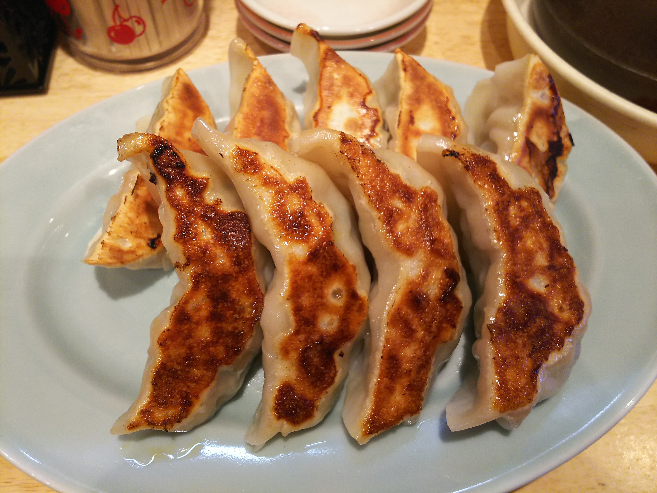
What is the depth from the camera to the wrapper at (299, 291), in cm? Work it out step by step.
Opposite edges: (201, 120), (257, 447)
Actual span parallel to the image plane ≈ 10.7 cm
Span in pixels = √((257 − 201)² + (447 − 120)²) = 332 px
Focal length ≈ 490 px
Distance = focal length × actual span / span in pixels = 490 × 10.7 / 332 = 15.8 cm
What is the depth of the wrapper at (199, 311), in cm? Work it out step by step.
Opposite edges: (193, 151), (188, 430)
Actual span parallel to the image plane ≈ 8.9 cm
Span in pixels = √((193 − 188)² + (430 − 151)²) = 279 px
Distance = focal length × actual span / span in pixels = 490 × 8.9 / 279 = 15.6 cm
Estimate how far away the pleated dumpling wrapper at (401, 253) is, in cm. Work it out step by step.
Opposite edges: (330, 127), (383, 431)
Actual span parallel to the image plane ≈ 9.9 cm
Span in pixels = √((383 − 330)² + (431 − 127)²) = 309 px
Distance = focal length × actual span / span in pixels = 490 × 9.9 / 309 = 15.7 cm
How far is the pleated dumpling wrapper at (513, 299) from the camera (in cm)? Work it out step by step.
Opposite edges: (475, 146), (508, 428)
Actual span parallel to the image plane ≈ 9.1 cm
Span in pixels = √((508 − 475)² + (428 − 146)²) = 284 px
Distance = focal length × actual span / span in pixels = 490 × 9.1 / 284 = 15.7 cm
